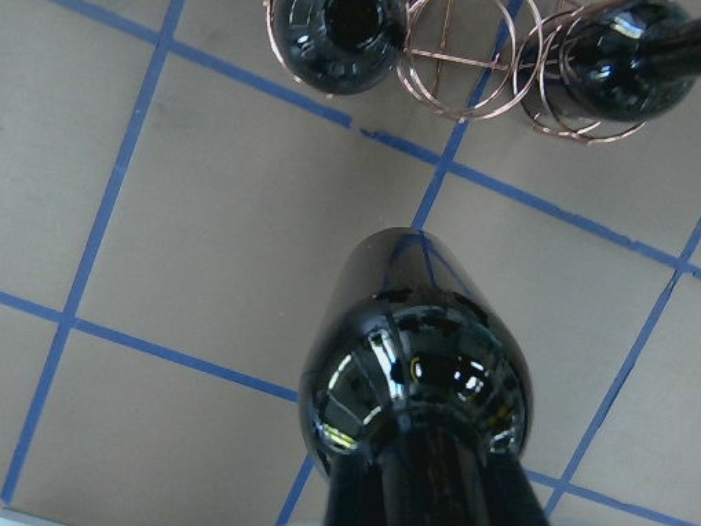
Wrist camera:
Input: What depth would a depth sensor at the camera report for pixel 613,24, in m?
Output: Around 0.347 m.
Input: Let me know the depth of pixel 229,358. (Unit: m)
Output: Depth: 0.556 m.
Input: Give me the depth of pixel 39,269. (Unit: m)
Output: 0.528 m, roughly.
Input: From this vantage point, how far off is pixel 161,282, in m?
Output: I'd say 0.535 m.
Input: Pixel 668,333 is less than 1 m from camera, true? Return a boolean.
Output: true
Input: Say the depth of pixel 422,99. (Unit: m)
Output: 0.496 m.
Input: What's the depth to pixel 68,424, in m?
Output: About 0.565 m.
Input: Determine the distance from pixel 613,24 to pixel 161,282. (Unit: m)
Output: My estimate is 0.387 m.
